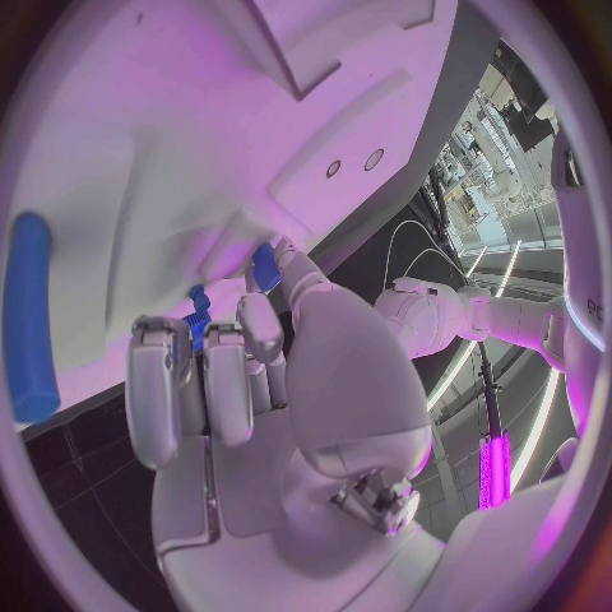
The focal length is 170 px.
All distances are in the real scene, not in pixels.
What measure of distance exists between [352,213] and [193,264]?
0.212 meters

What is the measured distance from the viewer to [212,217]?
81mm

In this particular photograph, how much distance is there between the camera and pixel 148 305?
0.091m

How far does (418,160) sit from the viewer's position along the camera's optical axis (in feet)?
0.679

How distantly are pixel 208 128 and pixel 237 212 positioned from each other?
5.0 cm

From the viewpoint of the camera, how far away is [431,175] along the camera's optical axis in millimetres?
468

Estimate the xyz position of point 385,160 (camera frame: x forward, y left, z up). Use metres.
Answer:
(0.137, -0.085, 0.116)

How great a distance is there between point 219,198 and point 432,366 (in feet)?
4.870

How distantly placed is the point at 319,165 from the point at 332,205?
69 mm

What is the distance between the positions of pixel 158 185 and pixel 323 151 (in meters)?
0.084

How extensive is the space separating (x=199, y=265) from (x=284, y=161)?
3.07 inches

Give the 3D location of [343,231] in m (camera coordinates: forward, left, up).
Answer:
(0.279, -0.073, 0.101)

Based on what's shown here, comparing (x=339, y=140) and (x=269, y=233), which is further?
(x=269, y=233)

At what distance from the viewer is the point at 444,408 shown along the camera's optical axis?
2.215 meters

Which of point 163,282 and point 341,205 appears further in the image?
point 341,205

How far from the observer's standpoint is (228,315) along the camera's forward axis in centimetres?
23.4

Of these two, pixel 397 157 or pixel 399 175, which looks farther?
pixel 399 175

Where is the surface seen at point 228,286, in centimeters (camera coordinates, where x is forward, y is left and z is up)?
(16.4, 7.2, 1.5)

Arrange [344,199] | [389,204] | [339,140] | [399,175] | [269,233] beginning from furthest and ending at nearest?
[389,204]
[399,175]
[344,199]
[269,233]
[339,140]

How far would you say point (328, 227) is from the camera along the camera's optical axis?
0.209 m

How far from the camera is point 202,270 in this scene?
0.110 meters

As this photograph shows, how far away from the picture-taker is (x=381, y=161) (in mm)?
134

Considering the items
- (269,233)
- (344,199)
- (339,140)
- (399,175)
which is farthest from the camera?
(399,175)
